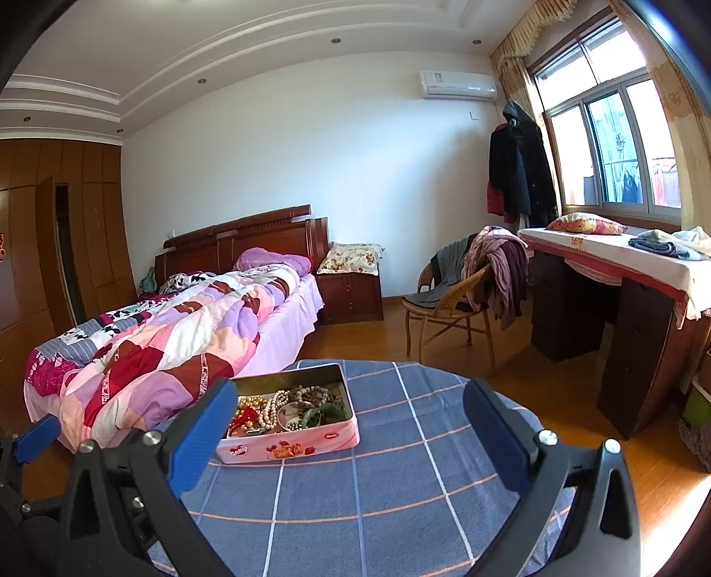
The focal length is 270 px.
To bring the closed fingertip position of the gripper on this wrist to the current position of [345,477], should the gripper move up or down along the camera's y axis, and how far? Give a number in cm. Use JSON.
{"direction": "down", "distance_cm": 16.7}

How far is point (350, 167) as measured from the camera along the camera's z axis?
7.694 feet

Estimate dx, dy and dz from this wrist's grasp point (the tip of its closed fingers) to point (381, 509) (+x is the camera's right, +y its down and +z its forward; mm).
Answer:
(35, 177, 91)

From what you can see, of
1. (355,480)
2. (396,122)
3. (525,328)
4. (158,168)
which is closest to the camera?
(355,480)

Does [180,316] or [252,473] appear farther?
[180,316]

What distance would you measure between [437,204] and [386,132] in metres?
0.86

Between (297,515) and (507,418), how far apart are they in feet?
0.86

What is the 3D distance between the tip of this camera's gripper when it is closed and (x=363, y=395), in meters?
0.31

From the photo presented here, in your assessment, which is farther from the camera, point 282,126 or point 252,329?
point 282,126

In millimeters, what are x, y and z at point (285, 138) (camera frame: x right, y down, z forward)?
(-611, -1626, 2293)

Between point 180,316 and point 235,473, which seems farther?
point 180,316

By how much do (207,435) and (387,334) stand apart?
203.0cm

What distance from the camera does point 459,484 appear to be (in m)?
0.23

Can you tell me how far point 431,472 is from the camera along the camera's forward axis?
25.5cm

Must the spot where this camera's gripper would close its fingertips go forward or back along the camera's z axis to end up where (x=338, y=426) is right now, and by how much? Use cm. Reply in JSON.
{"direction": "forward", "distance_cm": 17.7}

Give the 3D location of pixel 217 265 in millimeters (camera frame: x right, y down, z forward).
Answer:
(-1289, -371, 2475)

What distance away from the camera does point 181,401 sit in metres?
0.59

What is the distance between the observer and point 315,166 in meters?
2.36

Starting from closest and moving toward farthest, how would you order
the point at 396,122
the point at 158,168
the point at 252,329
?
the point at 252,329, the point at 396,122, the point at 158,168

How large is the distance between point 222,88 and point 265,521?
3538 mm

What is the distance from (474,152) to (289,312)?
2317 mm

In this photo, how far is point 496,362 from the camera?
1.41m

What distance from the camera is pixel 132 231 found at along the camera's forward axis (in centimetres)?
267.2

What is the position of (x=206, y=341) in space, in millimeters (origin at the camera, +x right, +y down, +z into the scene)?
(-512, 139, 894)

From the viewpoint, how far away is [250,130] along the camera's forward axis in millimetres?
2276

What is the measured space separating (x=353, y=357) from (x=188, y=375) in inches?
49.87

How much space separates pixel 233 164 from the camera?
94.11 inches
